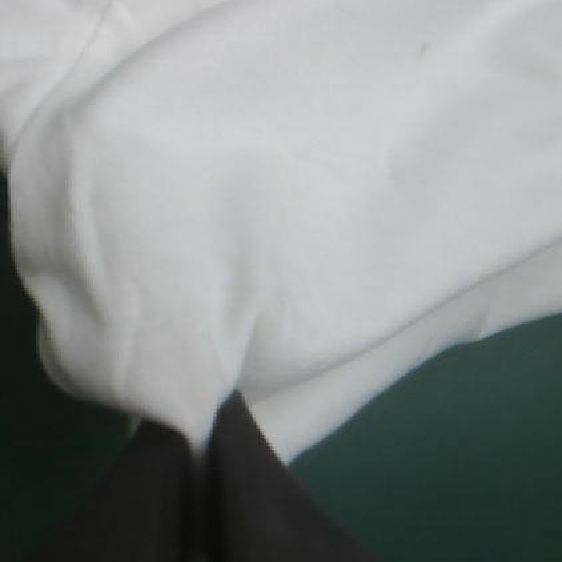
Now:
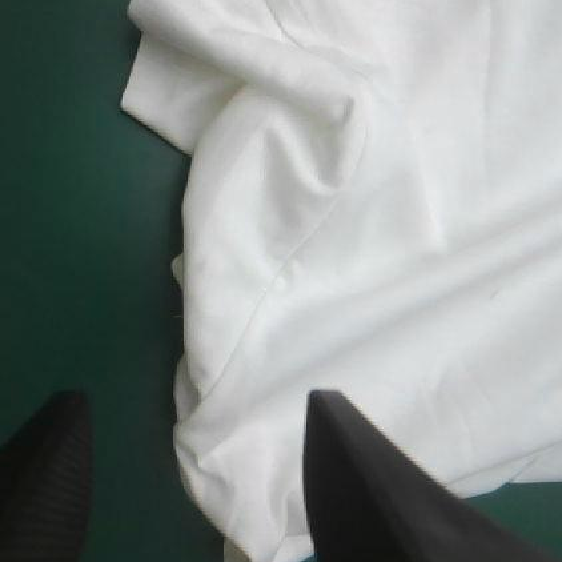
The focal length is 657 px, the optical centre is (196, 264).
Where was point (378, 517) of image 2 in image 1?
on the gripper
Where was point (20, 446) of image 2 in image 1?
on the gripper
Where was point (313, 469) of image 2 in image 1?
on the gripper
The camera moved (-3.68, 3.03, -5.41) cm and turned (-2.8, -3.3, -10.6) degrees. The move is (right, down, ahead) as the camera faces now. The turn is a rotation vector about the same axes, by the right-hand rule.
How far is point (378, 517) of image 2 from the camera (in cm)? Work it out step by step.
Match in image 1: it moves with the camera, so can't triangulate
Depth: about 7.9 cm
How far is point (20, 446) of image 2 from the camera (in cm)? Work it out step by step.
Match in image 1: it moves with the camera, so can't triangulate
Depth: about 9.4 cm
